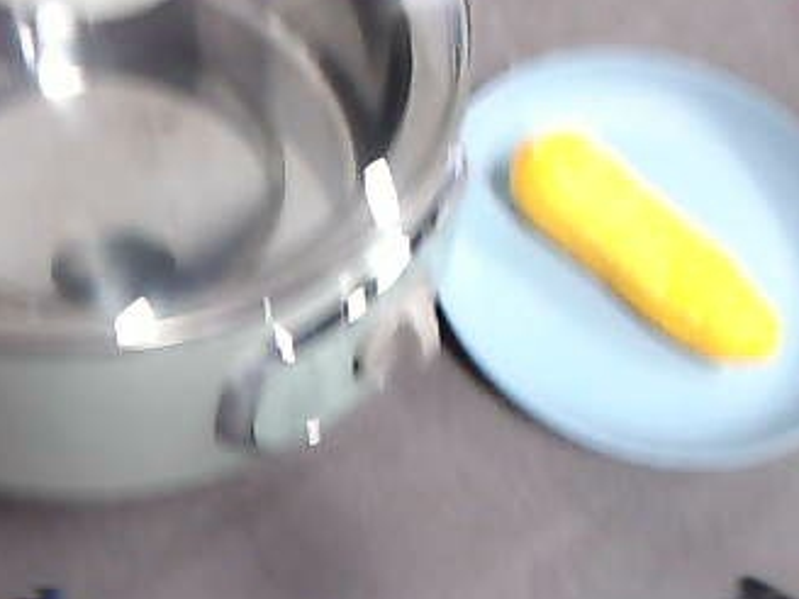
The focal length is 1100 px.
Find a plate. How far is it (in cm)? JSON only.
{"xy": [559, 344], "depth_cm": 45.6}
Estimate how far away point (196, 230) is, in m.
0.430
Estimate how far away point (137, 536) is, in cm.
40.6
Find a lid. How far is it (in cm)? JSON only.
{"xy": [40, 76], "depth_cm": 42.3}
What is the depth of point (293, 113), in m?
0.433
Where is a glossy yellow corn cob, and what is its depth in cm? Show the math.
Position in the image: (617, 225)
Opposite edges: (523, 147), (774, 355)
Span in pixels = √((774 − 523)² + (355 − 147)²) = 326 px
Real span ≈ 13.6 cm
Depth = focal length × real span ÷ span in pixels = 1100 × 13.6 ÷ 326 = 45.9 cm
